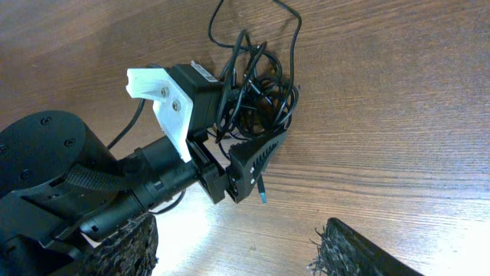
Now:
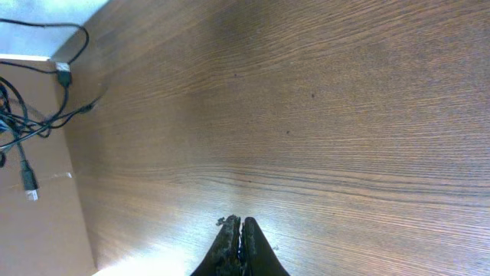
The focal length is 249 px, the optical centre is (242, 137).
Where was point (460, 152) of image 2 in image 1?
[445, 146]
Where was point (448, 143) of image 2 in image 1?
[434, 138]
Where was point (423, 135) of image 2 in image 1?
[411, 130]
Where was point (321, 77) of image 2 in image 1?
[310, 67]
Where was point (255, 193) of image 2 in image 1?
hidden
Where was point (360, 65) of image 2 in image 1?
[352, 57]
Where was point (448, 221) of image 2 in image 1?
[430, 213]
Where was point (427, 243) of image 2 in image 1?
[409, 235]
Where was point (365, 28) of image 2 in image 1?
[358, 19]
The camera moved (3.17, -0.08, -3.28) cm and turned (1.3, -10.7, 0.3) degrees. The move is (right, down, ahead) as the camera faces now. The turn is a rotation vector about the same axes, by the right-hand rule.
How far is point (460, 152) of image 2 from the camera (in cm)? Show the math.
In image 1: (445, 146)
Lens distortion: small
Without the rotation = (445, 146) rotated by (-1.3, 10.7, -0.3) degrees = (538, 153)
Disparity in x = 538 - 460 = 78 px
Pixels from centre = 538 - 242 = 296 px
Depth = (focal length × move right - pixels from centre × move ahead) / disparity = (249 × 3.17 - 296 × (-3.28)) / 78 = (789.33 - (-970.88)) / 78 = 1760.21 / 78 = 22.6 cm
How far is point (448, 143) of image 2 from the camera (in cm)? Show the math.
In image 1: (434, 138)
Lens distortion: small
Without the rotation = (434, 138) rotated by (-1.3, 10.7, -0.3) degrees = (522, 143)
Disparity in x = 522 - 448 = 74 px
Pixels from centre = 522 - 242 = 280 px
Depth = (focal length × move right - pixels from centre × move ahead) / disparity = (249 × 3.17 - 280 × (-3.28)) / 74 = (789.33 - (-918.4)) / 74 = 1707.73 / 74 = 23.1 cm
